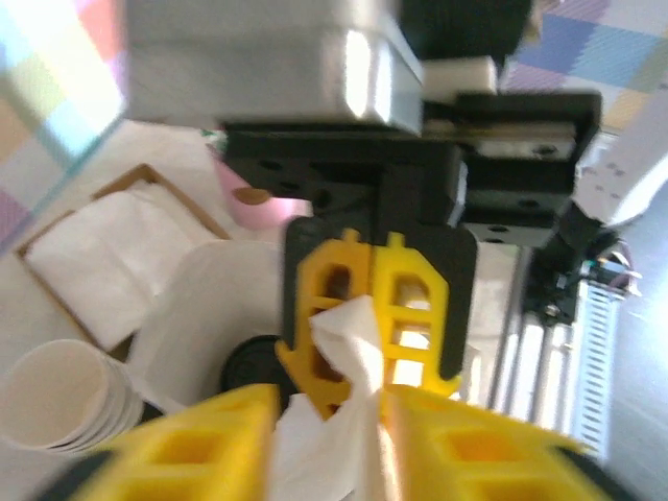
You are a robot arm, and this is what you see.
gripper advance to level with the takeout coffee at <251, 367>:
22.7 centimeters
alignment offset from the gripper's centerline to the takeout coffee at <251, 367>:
left 7.2 centimeters, down 19.1 centimeters
